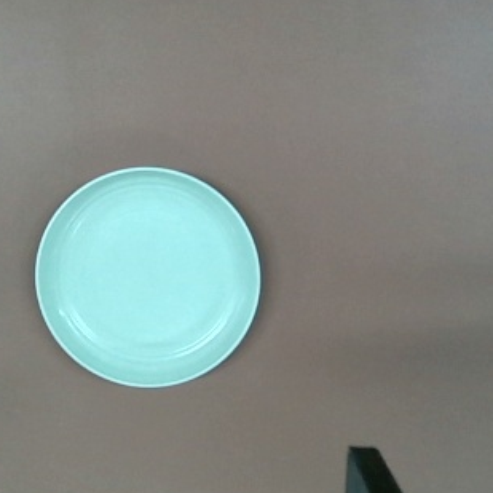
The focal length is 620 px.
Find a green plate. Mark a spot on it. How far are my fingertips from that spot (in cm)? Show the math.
Where the fingertips would meet: at (170, 460), depth ≈ 16.4 cm
Green plate: at (149, 278), depth ≈ 56.7 cm
Forward = object depth - fingertip depth = 56.7 - 16.4 = 40.3 cm
Right of the fingertips ≈ -4.6 cm
Down from the fingertips ≈ -2.0 cm
Distance = √(forward² + right² + down²) = √(40.3² + (-4.6)² + (-2.0)²) = 40.6 cm
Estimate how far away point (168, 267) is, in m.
0.57
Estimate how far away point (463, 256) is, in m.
0.57
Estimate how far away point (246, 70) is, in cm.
54.3
